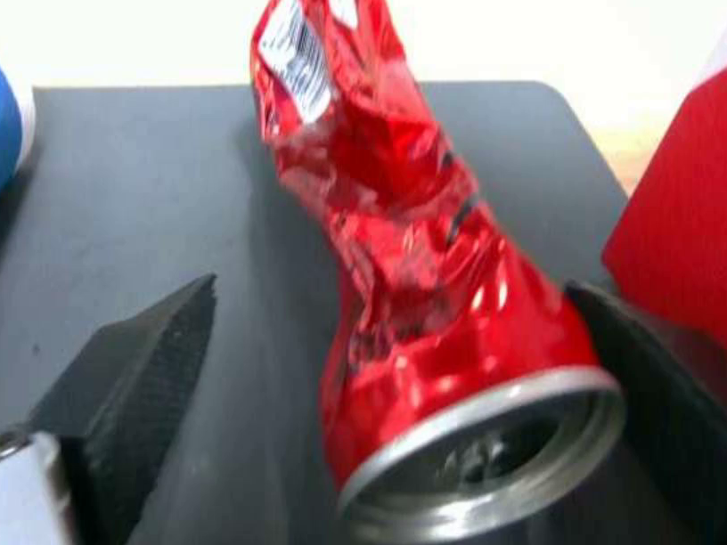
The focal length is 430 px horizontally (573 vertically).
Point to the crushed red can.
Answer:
(421, 253)

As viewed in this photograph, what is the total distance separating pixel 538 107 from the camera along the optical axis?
20.4 centimetres

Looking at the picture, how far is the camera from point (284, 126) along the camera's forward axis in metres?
0.132

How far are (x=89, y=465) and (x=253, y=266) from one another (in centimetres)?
7.9

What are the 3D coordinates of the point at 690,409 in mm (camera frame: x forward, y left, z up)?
(82, -61, -19)

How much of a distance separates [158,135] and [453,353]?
6.09 inches

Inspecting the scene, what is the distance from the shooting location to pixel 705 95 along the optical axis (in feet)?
0.347

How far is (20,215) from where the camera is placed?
0.482ft

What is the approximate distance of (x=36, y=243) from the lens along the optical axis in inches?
5.52

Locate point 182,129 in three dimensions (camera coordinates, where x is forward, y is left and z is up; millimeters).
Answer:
(179, 77, 45)

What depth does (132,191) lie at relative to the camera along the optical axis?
0.157 meters

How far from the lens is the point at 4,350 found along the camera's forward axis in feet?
0.389

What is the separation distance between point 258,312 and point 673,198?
0.117m

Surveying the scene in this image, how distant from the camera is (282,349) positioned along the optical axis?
12.6 centimetres

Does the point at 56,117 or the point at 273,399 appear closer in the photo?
the point at 273,399

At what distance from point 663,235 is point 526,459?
6.2 cm

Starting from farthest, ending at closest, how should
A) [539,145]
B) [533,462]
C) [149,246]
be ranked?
[539,145], [149,246], [533,462]

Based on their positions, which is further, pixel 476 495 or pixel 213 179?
pixel 213 179
